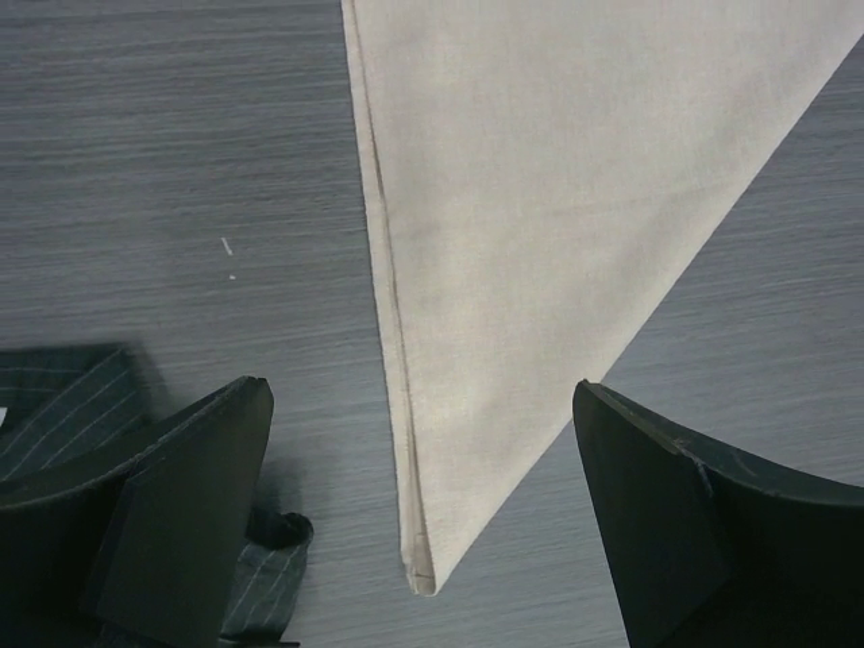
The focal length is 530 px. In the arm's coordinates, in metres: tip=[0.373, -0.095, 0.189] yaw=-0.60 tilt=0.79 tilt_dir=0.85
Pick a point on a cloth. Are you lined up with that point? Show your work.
Cloth: at (559, 147)
Going straight down, the gripper lands at: (389, 329)
Gap right in the picture: about 0.102 m
Gap up in the picture: about 0.108 m
Picture right, in the arm's axes = (cos(yaw), sin(yaw)) = (cos(-0.60), sin(-0.60)) = (0.825, -0.565)
Picture up, in the arm's axes = (-sin(yaw), cos(yaw)) = (0.565, 0.825)
Move = gap right * picture right + gap up * picture up = 0.102 * (0.825, -0.565) + 0.108 * (0.565, 0.825) = (0.145, 0.031) m
New position = tip + move = (0.373, -0.095) + (0.145, 0.031) = (0.518, -0.064) m
Distance to move = sqrt(0.145^2 + 0.031^2) = 0.148 m
Lined up (within 0.02 m)? 0.148 >= 0.02, so no
